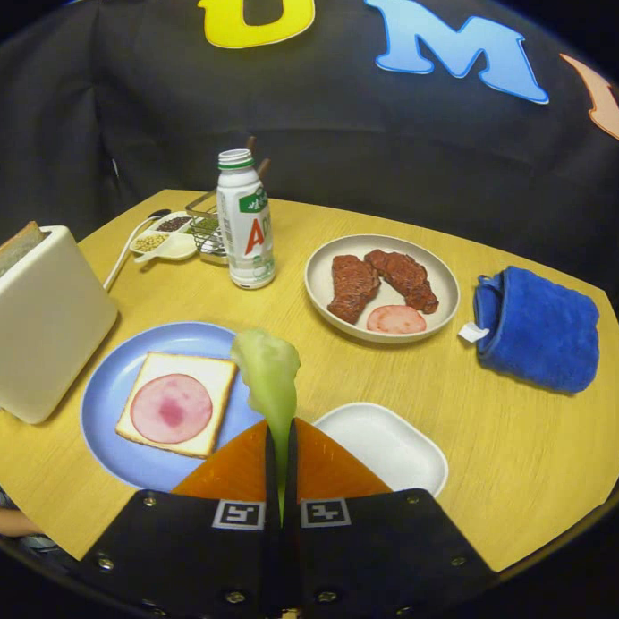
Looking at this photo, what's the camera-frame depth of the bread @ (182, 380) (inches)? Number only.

9.9

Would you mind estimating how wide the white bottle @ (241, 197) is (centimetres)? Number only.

5.9

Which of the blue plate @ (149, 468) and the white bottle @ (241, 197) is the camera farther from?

white bottle

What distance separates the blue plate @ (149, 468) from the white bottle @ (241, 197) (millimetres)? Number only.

331

